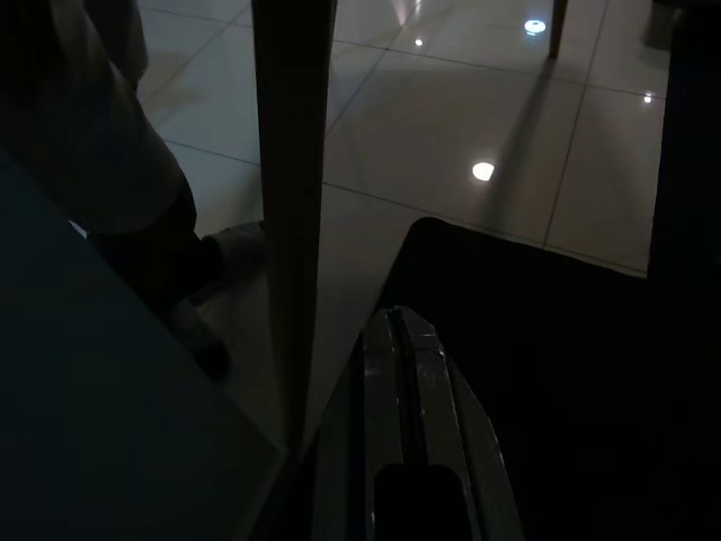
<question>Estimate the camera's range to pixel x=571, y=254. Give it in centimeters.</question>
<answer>88.8 cm</answer>
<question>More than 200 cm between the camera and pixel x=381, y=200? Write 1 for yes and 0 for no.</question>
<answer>0</answer>
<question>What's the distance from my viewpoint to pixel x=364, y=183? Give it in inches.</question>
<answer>40.4 in</answer>
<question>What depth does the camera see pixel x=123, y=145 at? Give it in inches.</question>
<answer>13.9 in</answer>
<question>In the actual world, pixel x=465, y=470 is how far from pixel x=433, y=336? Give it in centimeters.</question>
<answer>2.9 cm</answer>
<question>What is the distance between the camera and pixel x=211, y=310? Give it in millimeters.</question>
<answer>875 mm</answer>
